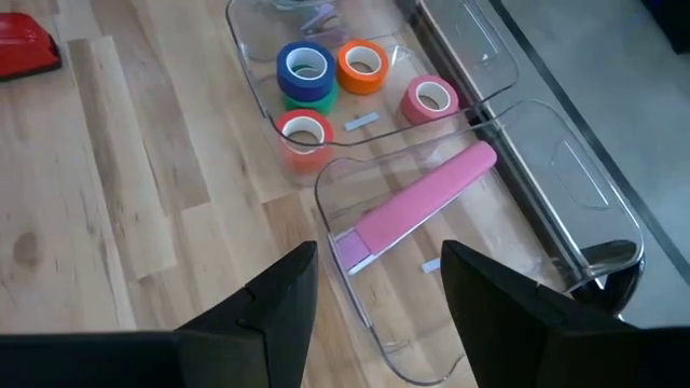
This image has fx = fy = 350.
Q: The red stapler's position minus the fingertip position, in camera axes x right, y up, z backward, units of centimeters: what is it?
A: (-31.9, 15.5, -22.7)
